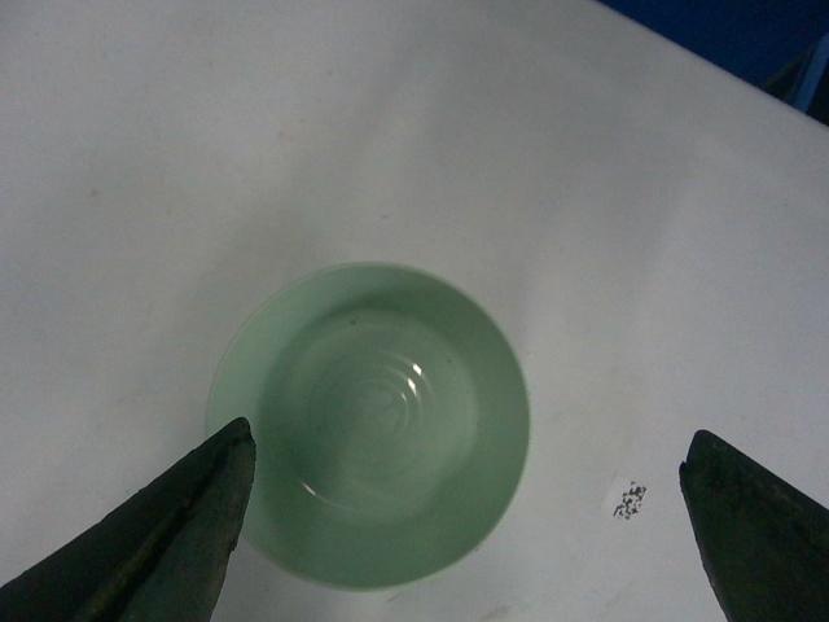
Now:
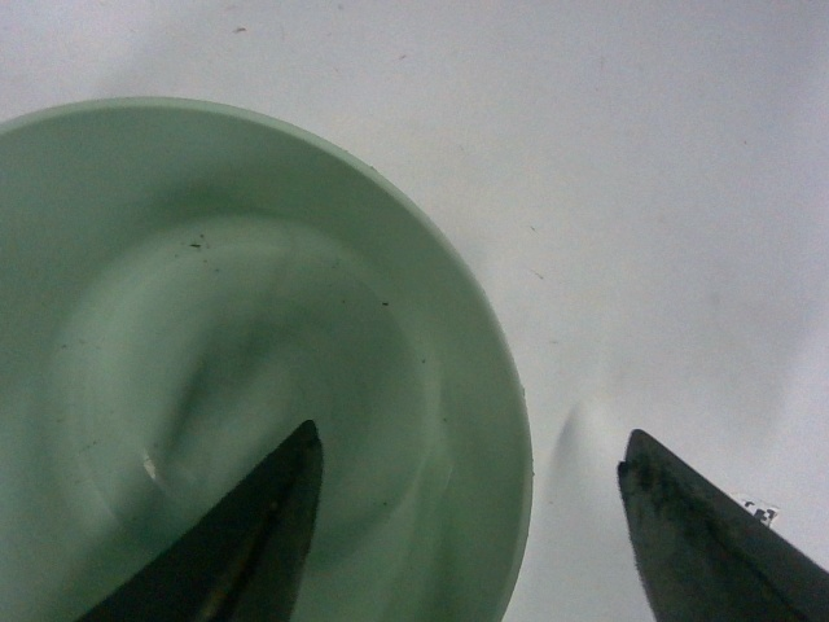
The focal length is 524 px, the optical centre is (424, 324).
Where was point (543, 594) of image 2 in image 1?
[530, 544]
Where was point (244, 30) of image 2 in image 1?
[389, 227]
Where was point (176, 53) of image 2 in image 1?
[353, 235]
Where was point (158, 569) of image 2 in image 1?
on the gripper
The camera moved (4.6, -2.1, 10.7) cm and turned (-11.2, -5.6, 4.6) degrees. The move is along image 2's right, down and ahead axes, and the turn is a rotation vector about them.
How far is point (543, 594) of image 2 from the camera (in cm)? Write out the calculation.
Match in image 1: (530, 544)
Lens distortion: small
With the camera's turn undone = (530, 544) rotated by (11.2, 5.6, -4.6) degrees = (590, 425)
Shift in y = 425 - 594 = -169 px
Pixels from centre = 425 - 324 = 101 px
Depth = (focal length * move down - pixels from centre * move ahead) / shift = (524 * (-2.1) - 101 * 10.7) / (-169) = (-1100.4 - 1080.7) / (-169) = -2181.1 / (-169) = 12.9 cm
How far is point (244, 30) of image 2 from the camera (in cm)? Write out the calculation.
Match in image 1: (389, 227)
Lens distortion: small
With the camera's turn undone = (389, 227) rotated by (11.2, 5.6, -4.6) degrees = (427, 117)
Shift in x = 427 - 244 = 183 px
Pixels from centre = 427 - 424 = 3 px
Depth = (focal length * move right - pixels from centre * move ahead) / shift = (524 * 4.6 - 3 * 10.7) / 183 = (2410.4 - 32.1) / 183 = 2378.3 / 183 = 13.0 cm
